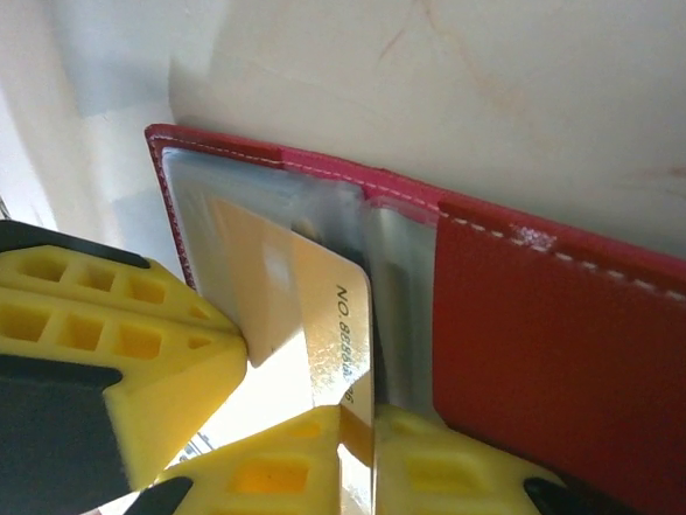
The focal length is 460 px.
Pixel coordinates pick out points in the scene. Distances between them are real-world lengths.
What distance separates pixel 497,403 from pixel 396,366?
2.3 cm
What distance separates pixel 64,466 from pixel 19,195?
41.1 cm
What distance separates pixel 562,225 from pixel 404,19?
3.5 cm
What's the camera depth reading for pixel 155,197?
16.2 cm
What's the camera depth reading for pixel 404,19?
6.2 cm
